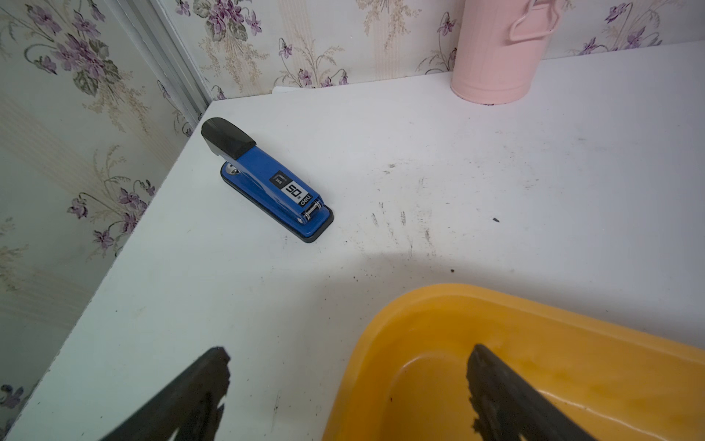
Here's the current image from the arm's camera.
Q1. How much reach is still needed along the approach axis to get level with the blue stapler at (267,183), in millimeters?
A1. about 133 millimeters

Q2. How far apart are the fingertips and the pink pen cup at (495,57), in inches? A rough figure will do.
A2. about 12 inches

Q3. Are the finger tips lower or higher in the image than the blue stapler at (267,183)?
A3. lower

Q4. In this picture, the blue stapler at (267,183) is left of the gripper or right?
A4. left

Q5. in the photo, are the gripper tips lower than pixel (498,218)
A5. yes

